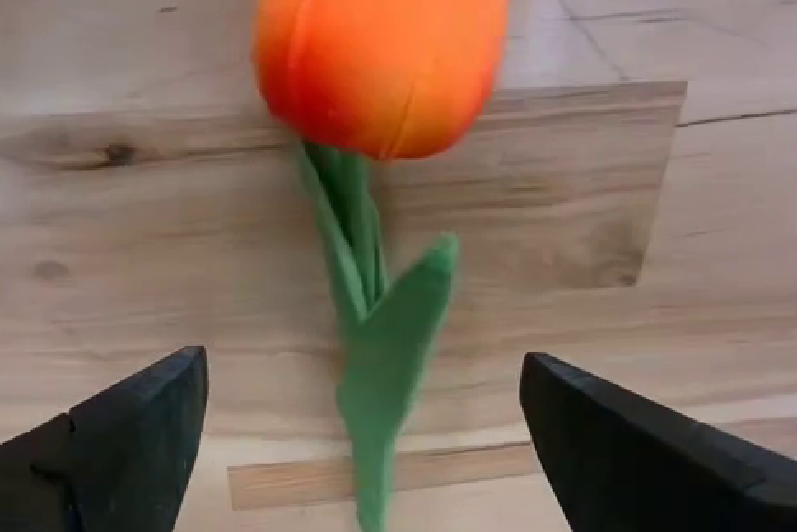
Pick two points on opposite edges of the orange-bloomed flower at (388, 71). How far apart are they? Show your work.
True span ≈ 3.0 cm
Edge pixels: (257, 71), (494, 71)
Span in pixels = 494 - 257 = 237 px
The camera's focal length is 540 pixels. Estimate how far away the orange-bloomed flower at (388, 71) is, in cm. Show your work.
Distance = focal length · true span / span in pixels = 540 · 3.0 / 237 = 6.8 cm
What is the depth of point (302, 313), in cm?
11.5
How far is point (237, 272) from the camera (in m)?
0.11
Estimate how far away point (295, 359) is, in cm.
12.0
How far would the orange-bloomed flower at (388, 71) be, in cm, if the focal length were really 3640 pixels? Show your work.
Distance = focal length · true span / span in pixels = 3640 · 3.0 / 237 = 46.1 cm
